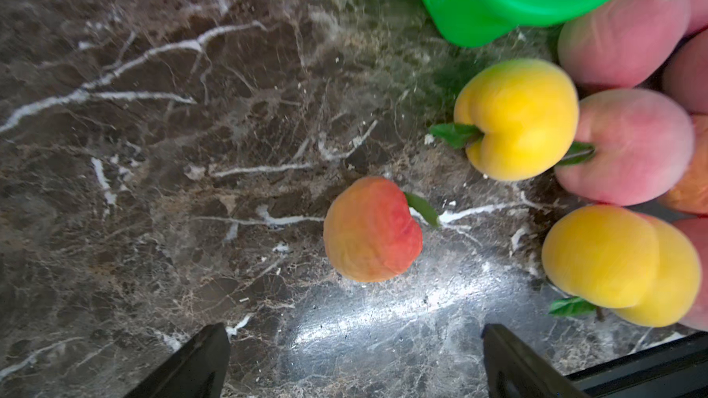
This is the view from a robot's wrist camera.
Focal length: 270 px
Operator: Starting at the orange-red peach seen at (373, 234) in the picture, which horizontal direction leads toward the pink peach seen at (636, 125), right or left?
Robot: Right.
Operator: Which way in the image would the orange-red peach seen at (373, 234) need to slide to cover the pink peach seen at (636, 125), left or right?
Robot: Right.
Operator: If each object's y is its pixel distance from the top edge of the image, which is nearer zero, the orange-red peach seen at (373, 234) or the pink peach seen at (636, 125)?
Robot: The pink peach.
